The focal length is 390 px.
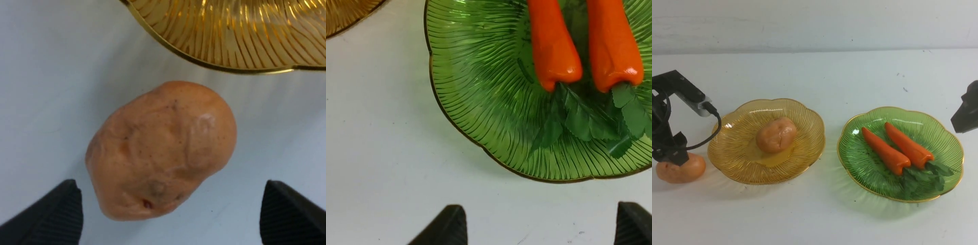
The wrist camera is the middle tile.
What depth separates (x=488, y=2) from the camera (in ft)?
1.205

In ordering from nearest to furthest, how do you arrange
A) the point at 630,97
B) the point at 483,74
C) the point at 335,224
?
the point at 630,97 < the point at 483,74 < the point at 335,224

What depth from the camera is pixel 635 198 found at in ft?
1.079

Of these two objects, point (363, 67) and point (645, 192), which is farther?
point (363, 67)

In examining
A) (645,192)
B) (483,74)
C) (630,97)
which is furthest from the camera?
(483,74)

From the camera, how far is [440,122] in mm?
380

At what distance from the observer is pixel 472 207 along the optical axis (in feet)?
1.198

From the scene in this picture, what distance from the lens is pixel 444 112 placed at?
33.3 centimetres

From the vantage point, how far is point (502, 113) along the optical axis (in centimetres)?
35.6

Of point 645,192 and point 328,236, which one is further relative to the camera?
point 328,236

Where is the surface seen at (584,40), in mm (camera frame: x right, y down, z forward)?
(86, -74, 350)

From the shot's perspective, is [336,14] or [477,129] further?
[336,14]

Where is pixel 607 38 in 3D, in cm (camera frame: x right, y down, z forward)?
(9.5, -6.7, 30.8)

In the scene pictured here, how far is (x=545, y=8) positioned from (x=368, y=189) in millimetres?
239

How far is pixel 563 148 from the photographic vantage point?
0.332m

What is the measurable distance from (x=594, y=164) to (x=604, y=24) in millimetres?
114

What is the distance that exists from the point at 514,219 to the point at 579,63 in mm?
152

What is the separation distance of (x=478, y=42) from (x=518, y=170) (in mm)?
128

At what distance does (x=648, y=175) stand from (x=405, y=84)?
0.799 feet

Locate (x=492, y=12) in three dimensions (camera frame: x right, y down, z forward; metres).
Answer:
(0.004, -0.103, 0.369)

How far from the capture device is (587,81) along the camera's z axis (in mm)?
343

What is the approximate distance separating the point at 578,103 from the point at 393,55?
193 mm

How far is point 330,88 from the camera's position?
41.2 cm
